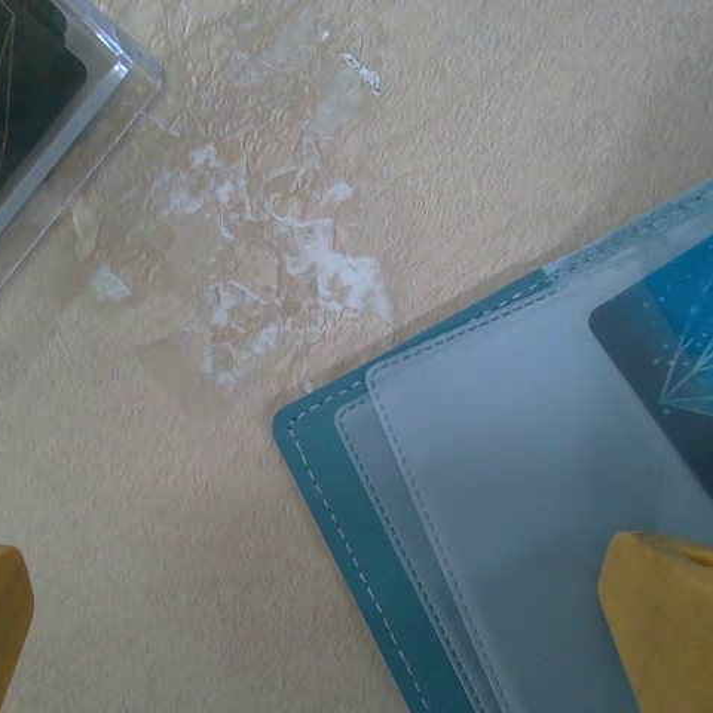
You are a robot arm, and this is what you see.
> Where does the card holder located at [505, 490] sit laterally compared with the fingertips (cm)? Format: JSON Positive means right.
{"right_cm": 3.5}
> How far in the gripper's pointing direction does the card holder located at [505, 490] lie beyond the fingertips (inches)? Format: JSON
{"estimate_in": 0.5}
